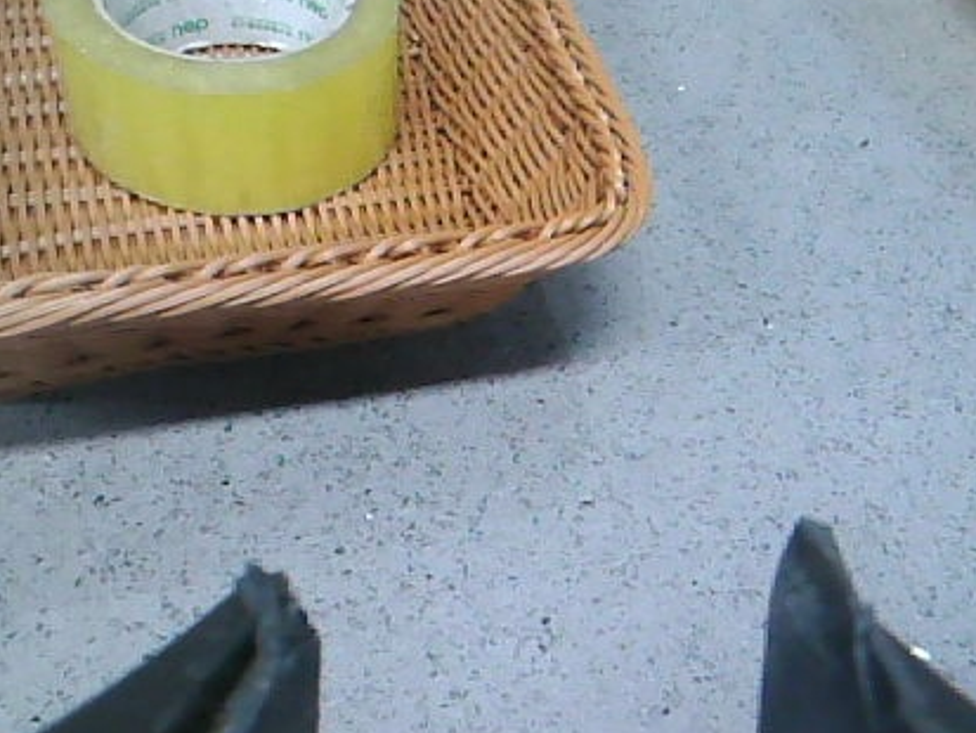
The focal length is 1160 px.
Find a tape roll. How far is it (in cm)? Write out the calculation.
Position in the image: (263, 128)
Opposite edges: (57, 56), (398, 56)
Apparent size = 398 - 57 = 341 px
Real size ≈ 10.2 cm
Distance from the camera = focal length * real size / apparent size = 1160 * 10.2 / 341 = 34.7 cm
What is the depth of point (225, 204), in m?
0.375
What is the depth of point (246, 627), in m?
0.097
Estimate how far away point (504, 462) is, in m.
0.347
